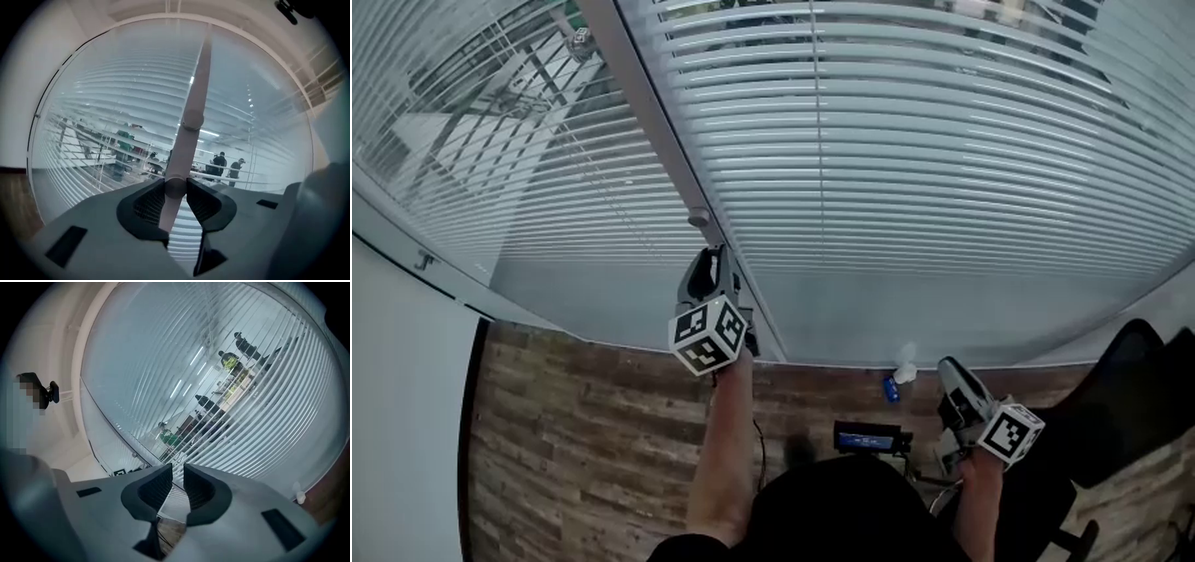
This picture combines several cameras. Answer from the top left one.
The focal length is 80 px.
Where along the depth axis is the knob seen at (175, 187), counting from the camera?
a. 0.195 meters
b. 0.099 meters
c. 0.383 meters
b
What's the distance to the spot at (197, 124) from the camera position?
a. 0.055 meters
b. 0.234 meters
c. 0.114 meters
c
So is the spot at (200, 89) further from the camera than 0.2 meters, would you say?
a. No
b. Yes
a
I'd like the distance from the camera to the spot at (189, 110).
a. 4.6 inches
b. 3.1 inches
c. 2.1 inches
a
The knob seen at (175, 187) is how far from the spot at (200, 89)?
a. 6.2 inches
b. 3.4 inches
a
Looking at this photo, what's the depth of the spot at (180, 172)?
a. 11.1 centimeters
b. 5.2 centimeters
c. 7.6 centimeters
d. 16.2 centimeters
a
